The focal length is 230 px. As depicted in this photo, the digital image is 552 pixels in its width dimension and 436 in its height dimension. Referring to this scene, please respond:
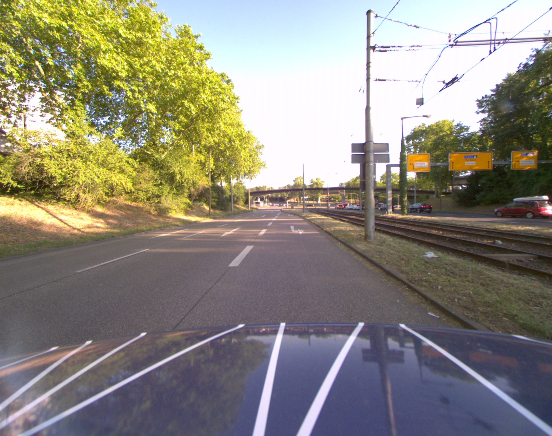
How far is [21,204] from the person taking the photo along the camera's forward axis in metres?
14.1

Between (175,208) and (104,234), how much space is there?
11.5 meters

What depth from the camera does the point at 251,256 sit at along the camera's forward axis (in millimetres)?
7688

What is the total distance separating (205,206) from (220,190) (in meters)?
5.62

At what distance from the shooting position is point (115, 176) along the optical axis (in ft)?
50.5

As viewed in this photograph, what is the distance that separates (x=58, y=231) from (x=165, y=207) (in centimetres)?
1175

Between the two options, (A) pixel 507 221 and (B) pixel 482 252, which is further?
(A) pixel 507 221

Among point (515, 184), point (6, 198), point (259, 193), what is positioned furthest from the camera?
point (259, 193)

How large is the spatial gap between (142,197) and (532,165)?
4117cm

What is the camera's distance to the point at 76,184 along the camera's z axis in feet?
52.2

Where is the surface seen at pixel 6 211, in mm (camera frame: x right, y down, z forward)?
(-14115, -366, 12640)

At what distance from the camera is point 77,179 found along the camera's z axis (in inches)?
555

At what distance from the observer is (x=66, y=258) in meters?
8.64

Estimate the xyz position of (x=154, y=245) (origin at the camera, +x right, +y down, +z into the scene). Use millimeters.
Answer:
(-5423, 1218, 10630)

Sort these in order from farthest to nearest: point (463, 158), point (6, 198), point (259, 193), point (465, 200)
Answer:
point (259, 193) → point (465, 200) → point (463, 158) → point (6, 198)

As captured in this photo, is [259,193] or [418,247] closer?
[418,247]

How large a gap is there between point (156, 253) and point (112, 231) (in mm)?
7969

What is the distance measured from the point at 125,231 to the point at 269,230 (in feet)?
30.3

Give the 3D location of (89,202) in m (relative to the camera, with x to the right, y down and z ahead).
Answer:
(-12.05, -1.00, 15.35)

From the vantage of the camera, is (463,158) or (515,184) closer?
(463,158)

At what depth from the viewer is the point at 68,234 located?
41.8 feet

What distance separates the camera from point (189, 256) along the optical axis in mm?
8084

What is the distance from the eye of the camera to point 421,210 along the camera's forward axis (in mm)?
35543
